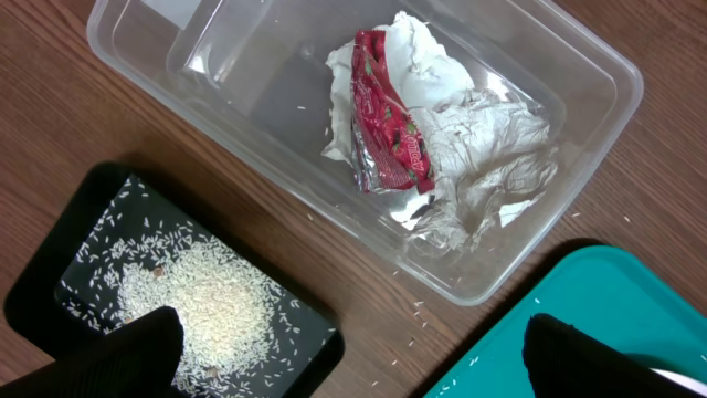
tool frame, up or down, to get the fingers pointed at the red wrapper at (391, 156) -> Down
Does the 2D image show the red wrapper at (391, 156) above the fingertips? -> Yes
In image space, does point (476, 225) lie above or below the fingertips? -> Above
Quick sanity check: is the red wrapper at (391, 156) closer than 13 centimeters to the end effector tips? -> No
